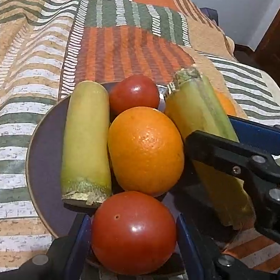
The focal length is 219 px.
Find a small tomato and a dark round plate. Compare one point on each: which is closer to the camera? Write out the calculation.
Small tomato: at (134, 93), depth ≈ 18.3 cm
Dark round plate: at (44, 161), depth ≈ 15.7 cm
Comparison: 15.7 < 18.3
Answer: dark round plate
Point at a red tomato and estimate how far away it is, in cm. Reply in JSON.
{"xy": [134, 233], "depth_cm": 10.4}
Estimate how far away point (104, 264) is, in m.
0.112
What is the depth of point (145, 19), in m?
0.321
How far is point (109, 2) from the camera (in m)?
0.341
